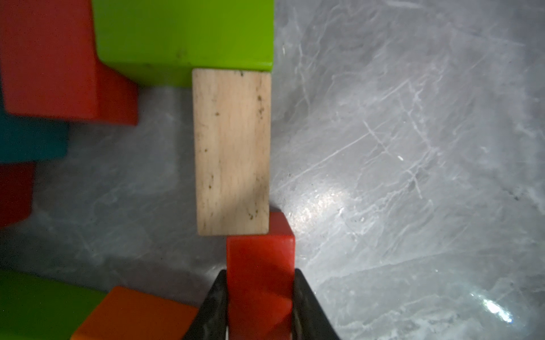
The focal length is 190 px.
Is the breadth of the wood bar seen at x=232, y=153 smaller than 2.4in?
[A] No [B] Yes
[B] Yes
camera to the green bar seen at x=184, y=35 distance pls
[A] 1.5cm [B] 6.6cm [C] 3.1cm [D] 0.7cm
[B] 6.6cm
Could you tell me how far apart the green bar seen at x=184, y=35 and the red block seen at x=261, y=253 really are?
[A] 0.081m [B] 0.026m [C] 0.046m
[A] 0.081m
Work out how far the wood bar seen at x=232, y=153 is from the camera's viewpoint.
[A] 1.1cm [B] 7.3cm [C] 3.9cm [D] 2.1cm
[B] 7.3cm
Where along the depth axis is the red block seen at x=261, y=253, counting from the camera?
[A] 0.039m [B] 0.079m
[B] 0.079m
